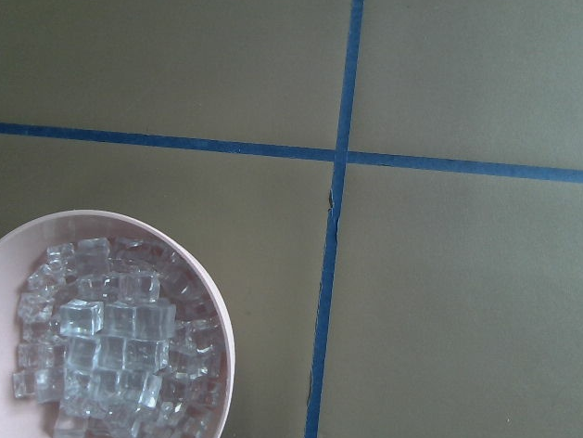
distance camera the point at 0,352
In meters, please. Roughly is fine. approximately 0.33 meters
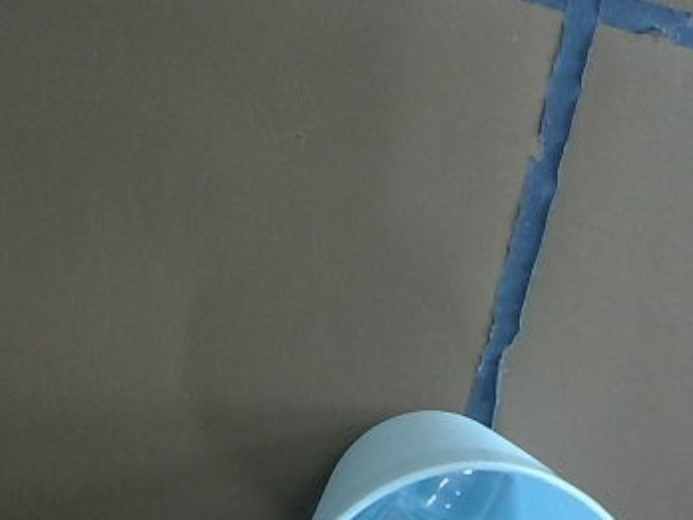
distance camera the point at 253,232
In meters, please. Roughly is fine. approximately 0.26 meters
